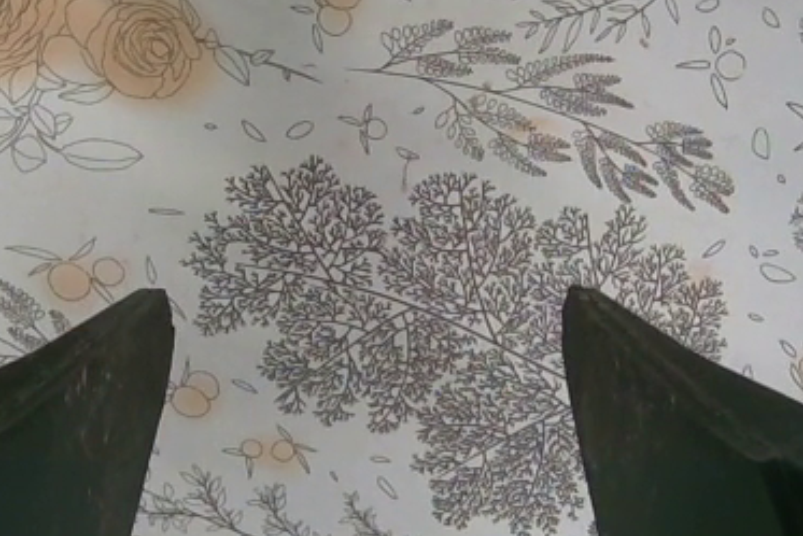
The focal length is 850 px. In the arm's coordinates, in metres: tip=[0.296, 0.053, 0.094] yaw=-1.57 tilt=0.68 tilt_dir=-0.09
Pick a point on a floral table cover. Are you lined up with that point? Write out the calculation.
Floral table cover: at (438, 257)
Spot straight below the gripper: (347, 211)
Offset right in the picture ~ 0.025 m
Offset up in the picture ~ -0.013 m
Picture right, in the arm's axes = (cos(yaw), sin(yaw)) = (cos(-1.57), sin(-1.57)) = (0.001, -1.000)
Picture up, in the arm's axes = (-sin(yaw), cos(yaw)) = (1.000, 0.001)
Move = offset right * picture right + offset up * picture up = 0.025 * (0.001, -1.000) + (-0.013) * (1.000, 0.001) = (-0.013, -0.025) m
Goal = tip + move = (0.296, 0.053) + (-0.013, -0.025) = (0.283, 0.028) m
Distance to move = sqrt((-0.013)**2 + (-0.025)**2) = 0.028 m
Lined up (within 0.02 m)? 0.028 >= 0.02, so no
